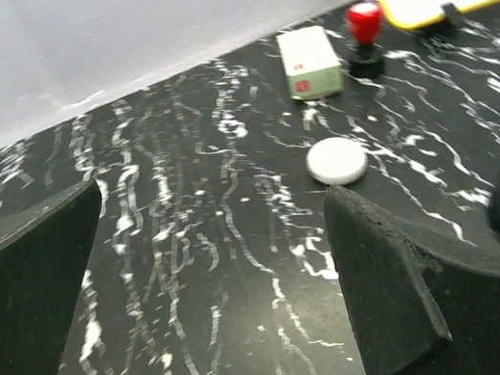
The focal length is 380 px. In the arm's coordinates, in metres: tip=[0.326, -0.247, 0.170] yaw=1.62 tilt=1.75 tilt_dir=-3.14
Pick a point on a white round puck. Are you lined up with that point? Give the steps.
White round puck: at (338, 158)
Where the gripper would land if it went straight down: (271, 354)
Gap right in the picture ~ 0.078 m
Gap up in the picture ~ 0.147 m
Picture right, in the arm's axes = (cos(yaw), sin(yaw)) = (cos(1.62), sin(1.62)) = (-0.049, 0.999)
Picture up, in the arm's axes = (-sin(yaw), cos(yaw)) = (-0.999, -0.049)
Move = gap right * picture right + gap up * picture up = 0.078 * (-0.049, 0.999) + 0.147 * (-0.999, -0.049) = (-0.151, 0.071) m
Target = tip + move = (0.326, -0.247) + (-0.151, 0.071) = (0.175, -0.176) m
Length of the move = sqrt((-0.151)**2 + 0.071**2) = 0.167 m
Lined up (within 0.02 m)? 0.167 >= 0.02, so no
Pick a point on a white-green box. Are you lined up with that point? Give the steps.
White-green box: at (312, 66)
Where the gripper would land if it went straight down: (271, 354)
Gap right in the picture ~ 0.082 m
Gap up in the picture ~ 0.271 m
Picture right, in the arm's axes = (cos(yaw), sin(yaw)) = (cos(1.62), sin(1.62)) = (-0.049, 0.999)
Picture up, in the arm's axes = (-sin(yaw), cos(yaw)) = (-0.999, -0.049)
Move = gap right * picture right + gap up * picture up = 0.082 * (-0.049, 0.999) + 0.271 * (-0.999, -0.049) = (-0.275, 0.069) m
Target = tip + move = (0.326, -0.247) + (-0.275, 0.069) = (0.051, -0.178) m
Length of the move = sqrt((-0.275)**2 + 0.069**2) = 0.284 m
Lined up (within 0.02 m)? 0.284 >= 0.02, so no
